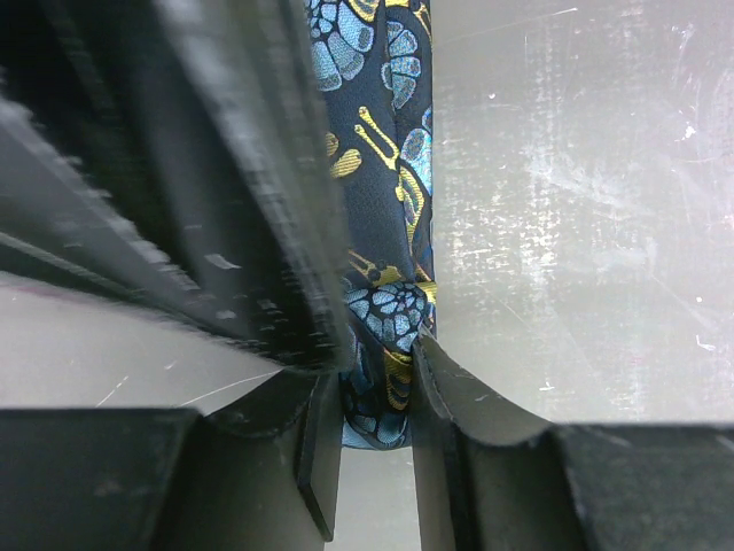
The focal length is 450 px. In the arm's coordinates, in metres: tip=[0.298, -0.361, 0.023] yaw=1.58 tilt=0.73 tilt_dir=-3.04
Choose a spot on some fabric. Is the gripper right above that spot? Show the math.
Fabric: at (371, 45)
Going straight down, the gripper lands at: (375, 333)
Gap right in the picture ≈ 0.000 m
Gap up in the picture ≈ 0.087 m
Picture right, in the arm's axes = (cos(yaw), sin(yaw)) = (cos(1.58), sin(1.58)) = (-0.009, 1.000)
Picture up, in the arm's axes = (-sin(yaw), cos(yaw)) = (-1.000, -0.009)
Move = gap right · picture right + gap up · picture up = 0.000 · (-0.009, 1.000) + 0.087 · (-1.000, -0.009) = (-0.087, -0.001) m
Target = tip + move = (0.298, -0.361) + (-0.087, -0.001) = (0.211, -0.362) m
Length of the move = √((-0.087)² + (-0.001)²) = 0.087 m
Lined up (within 0.02 m)? 0.087 ≥ 0.02, so no
